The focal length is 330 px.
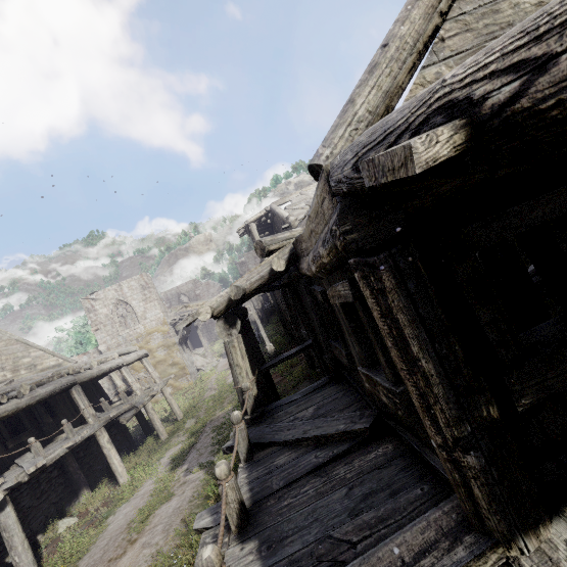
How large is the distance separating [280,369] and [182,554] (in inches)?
519

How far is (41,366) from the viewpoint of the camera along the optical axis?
1640cm

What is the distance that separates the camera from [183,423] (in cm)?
1876

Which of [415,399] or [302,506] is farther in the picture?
[302,506]

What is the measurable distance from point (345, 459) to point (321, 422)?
1030 mm

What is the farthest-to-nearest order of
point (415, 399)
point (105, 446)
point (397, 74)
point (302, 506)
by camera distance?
point (105, 446), point (302, 506), point (397, 74), point (415, 399)

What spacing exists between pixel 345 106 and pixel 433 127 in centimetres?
208

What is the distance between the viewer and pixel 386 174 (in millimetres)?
1282

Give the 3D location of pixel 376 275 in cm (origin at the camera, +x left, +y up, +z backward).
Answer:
(-71, 7, -247)

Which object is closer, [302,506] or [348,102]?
[348,102]

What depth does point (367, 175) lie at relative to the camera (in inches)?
56.6

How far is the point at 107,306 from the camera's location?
30083mm

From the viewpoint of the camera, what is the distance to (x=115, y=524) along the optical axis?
10.1 metres

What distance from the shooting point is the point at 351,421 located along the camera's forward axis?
467 cm

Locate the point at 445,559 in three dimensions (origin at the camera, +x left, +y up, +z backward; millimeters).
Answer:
(-1129, -1907, -2293)

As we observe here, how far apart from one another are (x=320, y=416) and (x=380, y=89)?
16.2 feet

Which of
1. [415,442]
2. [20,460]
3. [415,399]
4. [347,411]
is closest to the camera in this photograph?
[415,399]

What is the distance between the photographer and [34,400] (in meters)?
12.3

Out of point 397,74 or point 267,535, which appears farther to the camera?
point 267,535

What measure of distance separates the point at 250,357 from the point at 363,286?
729 centimetres

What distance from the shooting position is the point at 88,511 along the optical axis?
510 inches

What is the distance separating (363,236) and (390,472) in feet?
8.69

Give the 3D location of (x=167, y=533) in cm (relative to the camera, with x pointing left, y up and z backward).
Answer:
(285, -614, -827)
